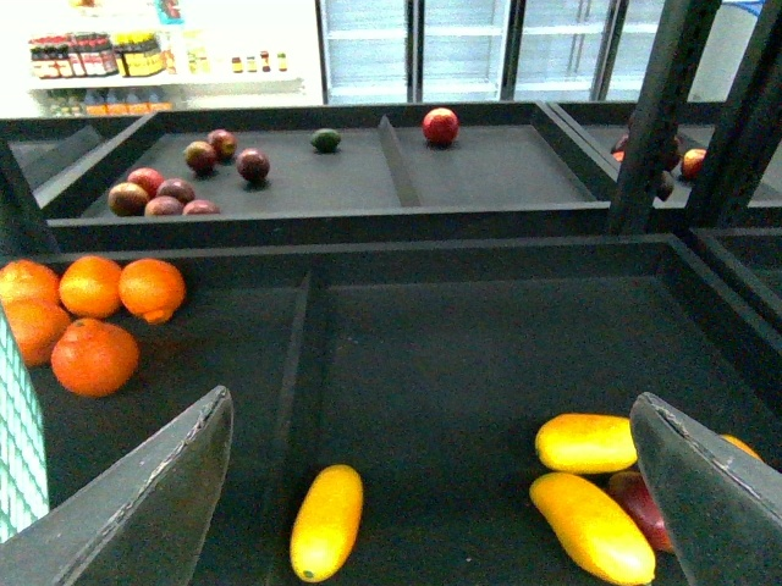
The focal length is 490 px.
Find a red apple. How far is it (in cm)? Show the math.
Position in the image: (440, 125)
Opposite edges: (440, 108), (440, 147)
Size in the image = 147 - 108 = 39 px
Real size ≈ 10.8 cm
Distance from the camera = focal length · real size / size in the image = 490 · 10.8 / 39 = 135.7 cm
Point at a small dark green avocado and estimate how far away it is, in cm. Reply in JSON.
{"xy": [326, 141], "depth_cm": 134.2}
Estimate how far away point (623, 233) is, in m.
0.820
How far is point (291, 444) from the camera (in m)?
0.550
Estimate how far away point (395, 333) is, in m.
0.742
